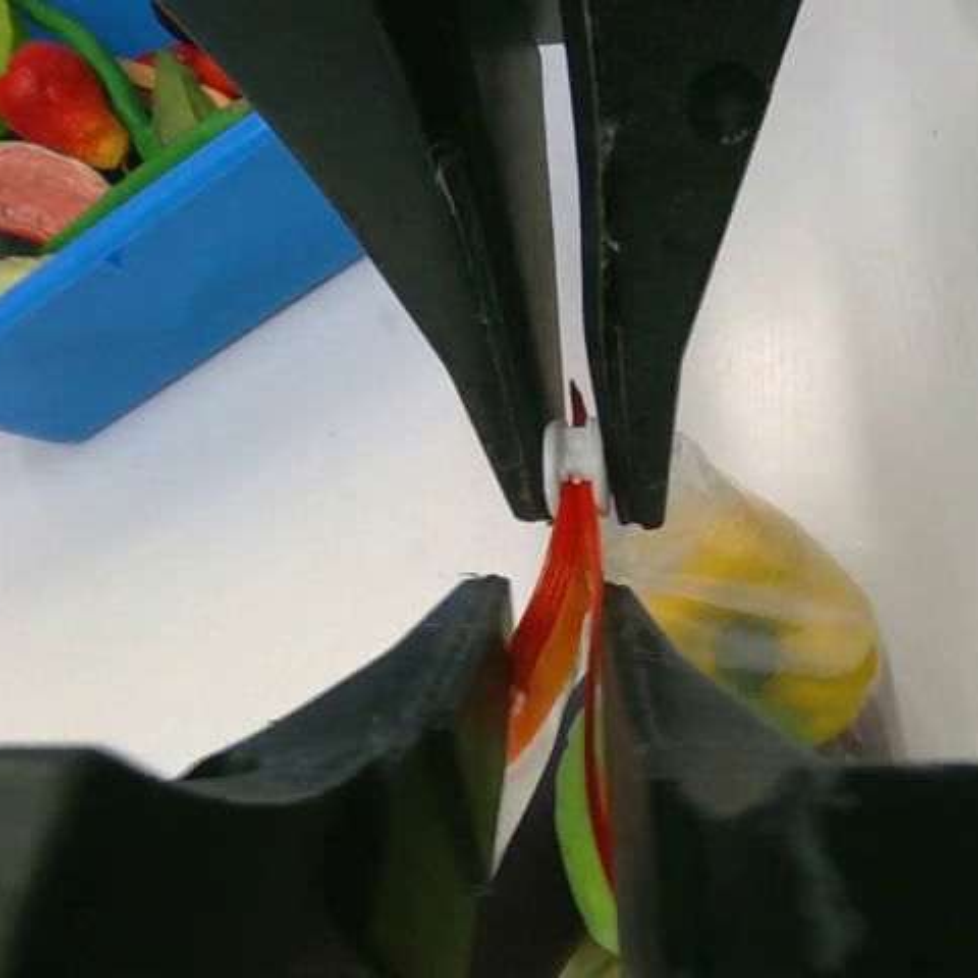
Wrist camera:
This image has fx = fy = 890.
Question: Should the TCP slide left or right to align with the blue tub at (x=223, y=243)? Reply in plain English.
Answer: The blue tub lies to the gripper's left.

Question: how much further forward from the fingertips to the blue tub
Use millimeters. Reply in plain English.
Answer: The approach depth from the fingertips to the blue tub is about 313mm.

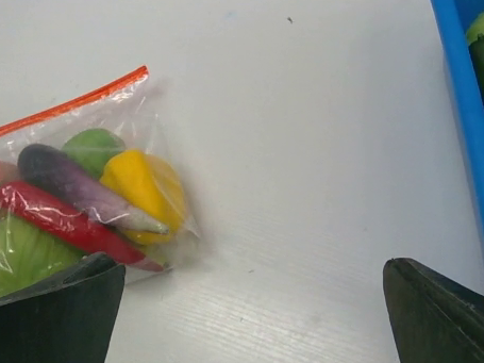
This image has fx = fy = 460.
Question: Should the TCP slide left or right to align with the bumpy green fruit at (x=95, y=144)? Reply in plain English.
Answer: The bumpy green fruit at (x=95, y=144) lies to the gripper's left.

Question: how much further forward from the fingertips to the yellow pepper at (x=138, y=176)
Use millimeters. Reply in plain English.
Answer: The approach depth from the fingertips to the yellow pepper at (x=138, y=176) is about 214mm.

